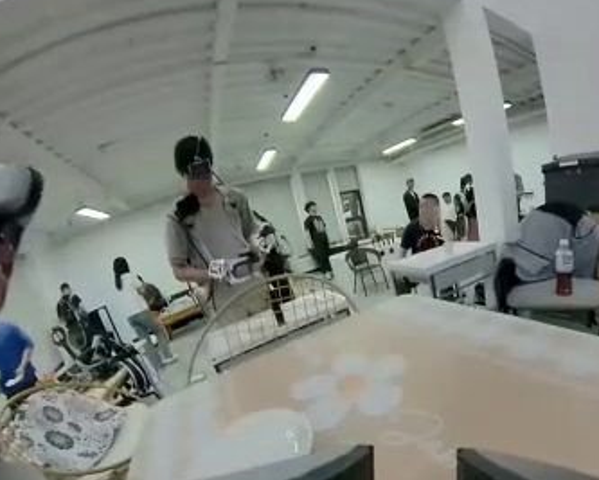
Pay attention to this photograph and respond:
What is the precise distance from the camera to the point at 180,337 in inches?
196.99

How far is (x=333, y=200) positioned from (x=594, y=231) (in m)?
5.02

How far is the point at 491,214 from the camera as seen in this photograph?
163.8cm

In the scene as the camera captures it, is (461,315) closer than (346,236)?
Yes

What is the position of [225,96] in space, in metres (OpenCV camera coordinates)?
(-0.903, -1.633, 3.248)

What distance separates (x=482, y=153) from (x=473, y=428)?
79.22 inches

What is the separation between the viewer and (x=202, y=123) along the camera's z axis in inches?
146.95

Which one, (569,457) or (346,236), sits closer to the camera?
(569,457)

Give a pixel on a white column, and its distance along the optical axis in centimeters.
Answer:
(479, 119), 162.5 centimeters

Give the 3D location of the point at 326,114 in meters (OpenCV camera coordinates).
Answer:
(0.332, -2.022, 4.453)

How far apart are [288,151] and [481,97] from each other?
4.40 metres

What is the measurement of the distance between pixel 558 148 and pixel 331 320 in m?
2.41

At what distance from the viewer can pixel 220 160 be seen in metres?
5.33

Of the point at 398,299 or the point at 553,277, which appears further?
the point at 553,277

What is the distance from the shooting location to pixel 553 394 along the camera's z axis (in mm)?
159

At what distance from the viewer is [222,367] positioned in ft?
3.84

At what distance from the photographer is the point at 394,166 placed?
5732mm

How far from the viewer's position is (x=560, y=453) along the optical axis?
0.326 feet
